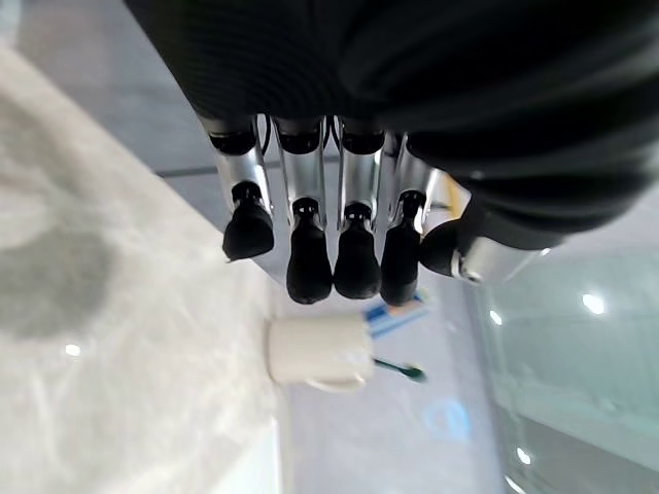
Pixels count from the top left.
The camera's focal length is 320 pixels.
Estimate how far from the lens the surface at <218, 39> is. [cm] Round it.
6cm.
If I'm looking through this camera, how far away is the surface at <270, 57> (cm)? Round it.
6cm from the camera.
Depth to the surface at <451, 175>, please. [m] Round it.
The camera is 0.07m from the surface at <451, 175>.
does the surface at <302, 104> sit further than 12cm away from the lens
no
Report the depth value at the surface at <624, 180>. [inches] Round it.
Its depth is about 2in.
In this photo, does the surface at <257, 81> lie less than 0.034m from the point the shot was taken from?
no
